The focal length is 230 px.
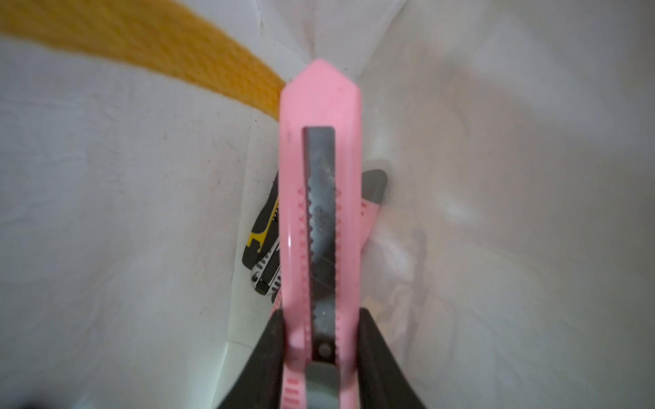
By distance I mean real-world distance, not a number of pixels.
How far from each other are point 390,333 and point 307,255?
14.6 cm

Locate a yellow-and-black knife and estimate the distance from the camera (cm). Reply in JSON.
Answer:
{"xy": [262, 234], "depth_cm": 20.7}

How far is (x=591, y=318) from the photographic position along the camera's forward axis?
128 mm

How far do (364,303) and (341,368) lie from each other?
0.124 metres

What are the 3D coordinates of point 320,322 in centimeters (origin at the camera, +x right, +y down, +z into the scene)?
(0.0, 4.0, 7.7)

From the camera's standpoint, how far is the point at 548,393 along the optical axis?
133mm

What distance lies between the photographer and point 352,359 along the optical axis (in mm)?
78

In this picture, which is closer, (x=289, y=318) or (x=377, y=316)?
(x=289, y=318)

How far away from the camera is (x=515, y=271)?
14.7 centimetres

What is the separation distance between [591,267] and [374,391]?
0.508 feet

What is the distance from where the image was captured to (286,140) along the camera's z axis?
7.4 centimetres

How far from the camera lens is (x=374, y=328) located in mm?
81

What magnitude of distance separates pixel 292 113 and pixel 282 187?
2.2cm

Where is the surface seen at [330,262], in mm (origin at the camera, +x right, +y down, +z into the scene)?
(3, 20, 76)

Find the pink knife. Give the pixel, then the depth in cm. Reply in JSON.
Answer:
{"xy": [321, 102], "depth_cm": 7.1}

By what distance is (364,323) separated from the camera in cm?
8.3

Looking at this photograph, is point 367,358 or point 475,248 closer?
point 367,358

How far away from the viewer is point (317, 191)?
7.4 cm

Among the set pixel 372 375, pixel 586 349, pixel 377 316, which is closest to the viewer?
pixel 372 375
